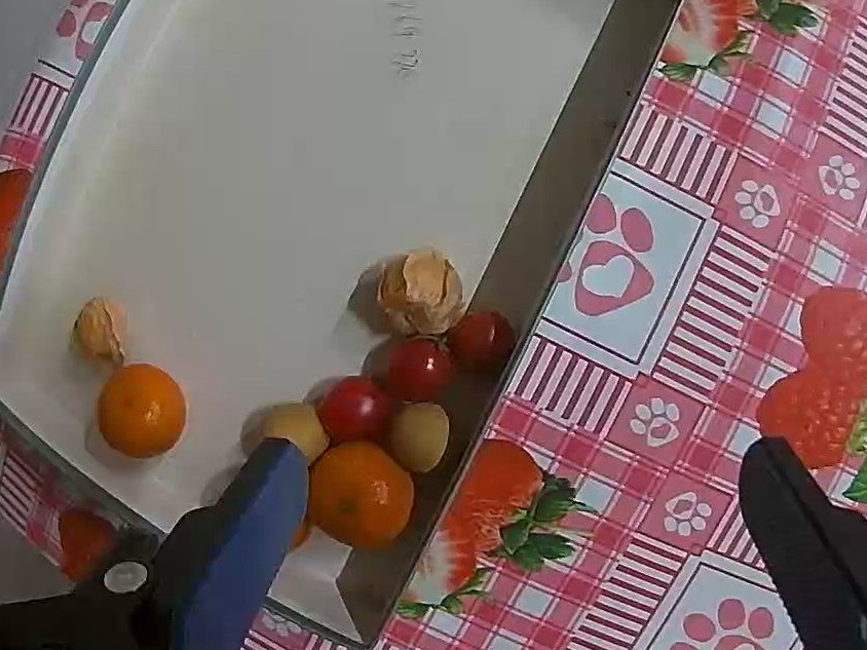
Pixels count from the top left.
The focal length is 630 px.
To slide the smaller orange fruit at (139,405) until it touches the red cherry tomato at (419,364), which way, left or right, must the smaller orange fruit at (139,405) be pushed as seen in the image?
right
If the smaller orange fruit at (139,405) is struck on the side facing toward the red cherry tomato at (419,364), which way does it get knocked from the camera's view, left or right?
left
